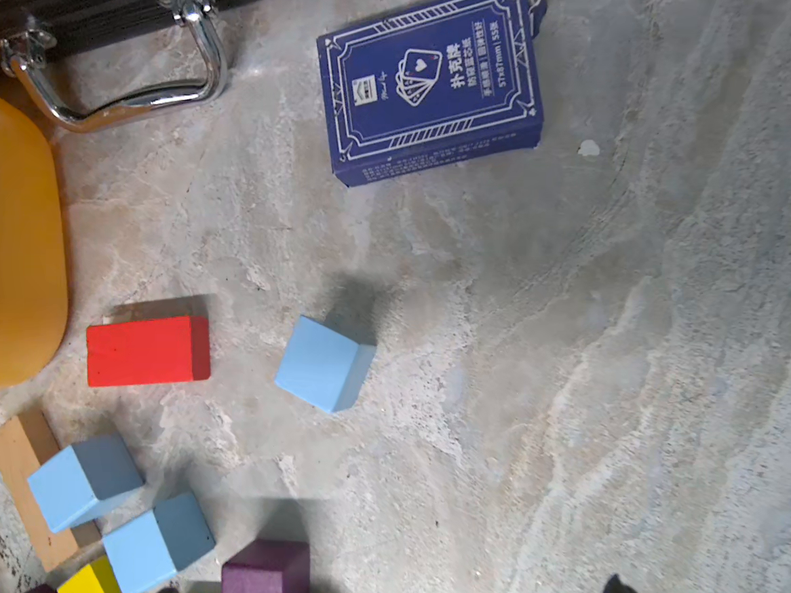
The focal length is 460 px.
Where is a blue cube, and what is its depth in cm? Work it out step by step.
Pixel: (324, 361)
Edges: (308, 402), (338, 333)
Apparent size = sqrt((338 - 308)^2 + (402 - 333)^2) = 75 px
Real size: about 3.0 cm
Depth = focal length * real size / apparent size = 460 * 3.0 / 75 = 18.4 cm
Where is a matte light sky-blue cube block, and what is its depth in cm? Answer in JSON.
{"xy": [89, 477], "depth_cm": 21.1}
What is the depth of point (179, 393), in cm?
23.5
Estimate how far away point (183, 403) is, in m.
0.235
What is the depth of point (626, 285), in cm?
19.4
